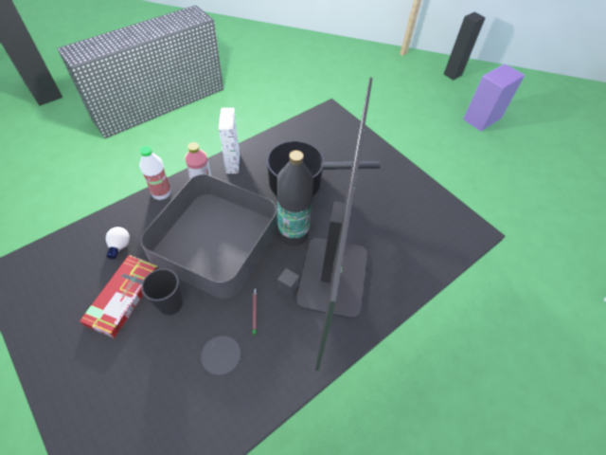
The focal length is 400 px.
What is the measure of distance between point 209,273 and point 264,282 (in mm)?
150

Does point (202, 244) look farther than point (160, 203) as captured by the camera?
No

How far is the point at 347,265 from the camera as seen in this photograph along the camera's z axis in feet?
3.629

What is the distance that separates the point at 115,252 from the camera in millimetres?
1070

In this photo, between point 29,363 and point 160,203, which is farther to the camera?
point 160,203

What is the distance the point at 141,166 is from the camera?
3.695 feet

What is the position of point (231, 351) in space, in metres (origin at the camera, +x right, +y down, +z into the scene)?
(-0.170, 0.294, 0.964)

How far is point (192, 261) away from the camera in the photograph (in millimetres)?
1103

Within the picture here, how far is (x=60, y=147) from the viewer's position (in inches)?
92.13

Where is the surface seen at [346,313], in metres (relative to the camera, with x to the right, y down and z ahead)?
(0.109, 0.217, 1.026)

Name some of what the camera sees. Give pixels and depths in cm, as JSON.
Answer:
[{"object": "box", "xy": [229, 140], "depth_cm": 118.4}, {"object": "cup", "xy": [162, 288], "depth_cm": 101.3}, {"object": "bottle", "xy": [154, 173], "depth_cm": 113.9}]

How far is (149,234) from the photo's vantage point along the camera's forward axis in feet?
3.515

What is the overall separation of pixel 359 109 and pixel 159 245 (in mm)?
1889

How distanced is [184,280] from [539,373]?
4.997 ft

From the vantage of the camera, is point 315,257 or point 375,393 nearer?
point 315,257

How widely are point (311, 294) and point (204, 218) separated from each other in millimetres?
392

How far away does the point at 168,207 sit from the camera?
1.105 metres

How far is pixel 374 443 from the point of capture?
1.519 m
